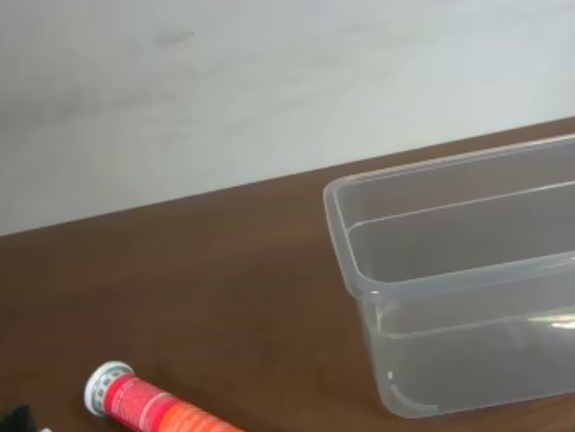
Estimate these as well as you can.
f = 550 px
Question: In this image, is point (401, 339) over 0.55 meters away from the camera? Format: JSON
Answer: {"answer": false}

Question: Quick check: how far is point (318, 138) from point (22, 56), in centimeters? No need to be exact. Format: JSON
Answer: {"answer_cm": 31}

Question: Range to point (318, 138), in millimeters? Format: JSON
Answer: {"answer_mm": 620}

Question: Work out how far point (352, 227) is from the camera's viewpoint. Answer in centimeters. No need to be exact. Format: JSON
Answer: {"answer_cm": 34}

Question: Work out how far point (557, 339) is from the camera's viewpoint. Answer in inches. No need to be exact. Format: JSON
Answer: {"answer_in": 11}

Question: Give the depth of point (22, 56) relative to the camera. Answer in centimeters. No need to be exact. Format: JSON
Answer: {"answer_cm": 56}

